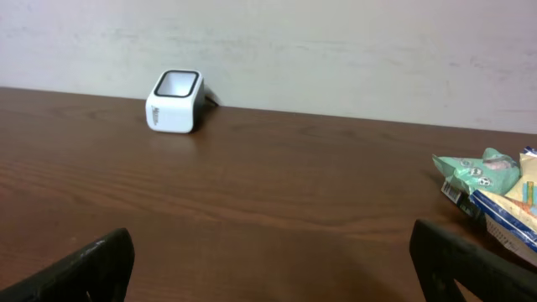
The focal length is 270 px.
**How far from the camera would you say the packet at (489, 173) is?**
34.2cm.

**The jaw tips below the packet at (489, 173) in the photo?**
Yes.

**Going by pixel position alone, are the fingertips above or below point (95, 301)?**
Above.

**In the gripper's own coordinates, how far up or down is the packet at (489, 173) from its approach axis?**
9.8cm down.

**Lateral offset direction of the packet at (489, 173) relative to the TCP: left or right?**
Right.

